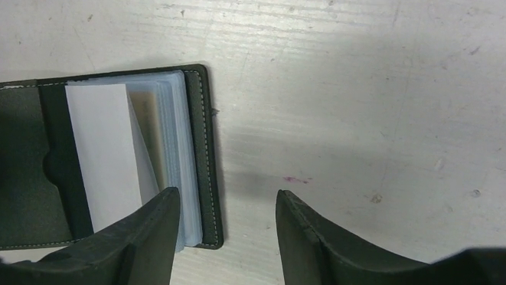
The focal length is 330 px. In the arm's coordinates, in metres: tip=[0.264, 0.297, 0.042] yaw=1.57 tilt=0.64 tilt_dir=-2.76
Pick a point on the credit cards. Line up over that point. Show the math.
Credit cards: at (172, 135)
Where the gripper would land: (244, 170)
Gap right in the picture ≈ -0.036 m
Gap up in the picture ≈ 0.020 m
Picture right, in the arm's axes = (cos(yaw), sin(yaw)) = (cos(1.57), sin(1.57)) = (0.001, 1.000)
Picture up, in the arm's axes = (-sin(yaw), cos(yaw)) = (-1.000, 0.001)
Move = gap right * picture right + gap up * picture up = -0.036 * (0.001, 1.000) + 0.020 * (-1.000, 0.001) = (-0.020, -0.036) m
New position = tip + move = (0.264, 0.297) + (-0.020, -0.036) = (0.244, 0.261) m
Length of the move = sqrt((-0.020)^2 + (-0.036)^2) = 0.041 m
Already lined up (within 0.02 m)? 0.041 >= 0.02, so no
